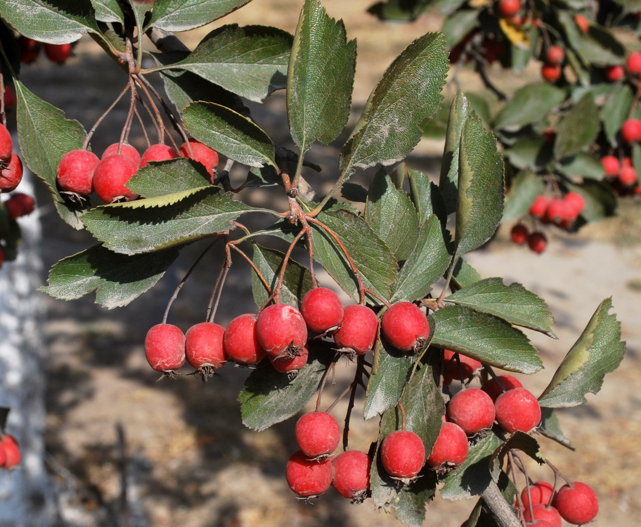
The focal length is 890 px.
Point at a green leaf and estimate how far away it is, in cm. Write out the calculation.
Location: (163, 221)
Opposite edges: (91, 231), (258, 209)
Apparent span = sqrt((258 - 91)**2 + (231 - 209)**2) = 168 px
Physical span ~ 4.9 cm
Distance = focal length * physical span / apparent span = 890 * 4.9 / 168 = 26.0 cm
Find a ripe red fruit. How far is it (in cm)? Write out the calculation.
Location: (281, 330)
Opposite edges: (268, 306), (295, 355)
Apparent span = sqrt((295 - 268)**2 + (355 - 306)**2) = 56 px
Physical span ~ 1.6 cm
Distance = focal length * physical span / apparent span = 890 * 1.6 / 56 = 25.4 cm
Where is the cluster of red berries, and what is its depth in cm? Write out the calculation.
Location: (121, 168)
Opposite edges: (58, 180), (214, 150)
Apparent span = sqrt((214 - 58)**2 + (180 - 150)**2) = 159 px
Physical span ~ 5.1 cm
Distance = focal length * physical span / apparent span = 890 * 5.1 / 159 = 28.5 cm
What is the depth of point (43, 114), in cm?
30.9
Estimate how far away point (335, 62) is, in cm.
26.7
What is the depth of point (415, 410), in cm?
27.8
